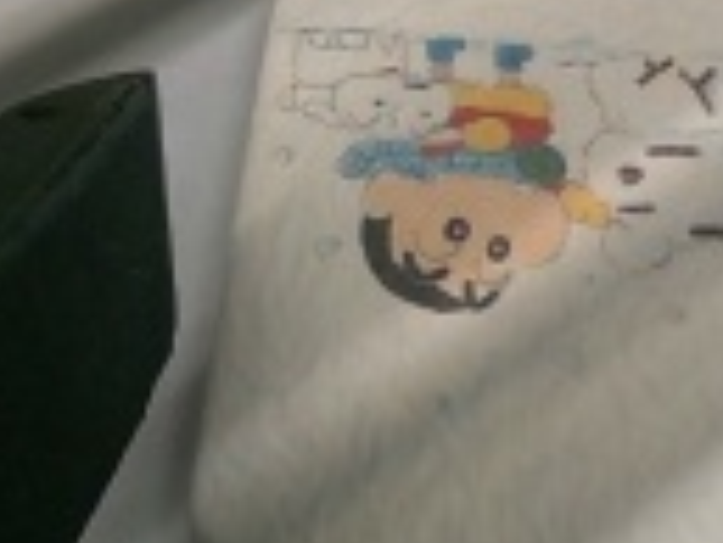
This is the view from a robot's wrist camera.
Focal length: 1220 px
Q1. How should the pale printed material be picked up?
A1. Pinch a fold gently and lift slowly.

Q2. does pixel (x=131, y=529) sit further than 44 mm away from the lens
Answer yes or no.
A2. Yes

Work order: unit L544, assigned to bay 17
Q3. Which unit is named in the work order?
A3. Unit L544.

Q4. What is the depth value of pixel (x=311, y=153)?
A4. 113 mm

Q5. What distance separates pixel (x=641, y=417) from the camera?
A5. 101 mm

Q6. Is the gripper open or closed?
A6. I can't tell, because no pair of gripper fingers can be made out clearly in this photo.

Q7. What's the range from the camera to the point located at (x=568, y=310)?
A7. 105 mm

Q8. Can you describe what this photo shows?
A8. A pale, soft-looking fabric lies across most of the view, printed with an upside-down cartoon child and outlined white characters beside it. A dark, angular object takes up the left edge. The picture is blurry and dimly lit.

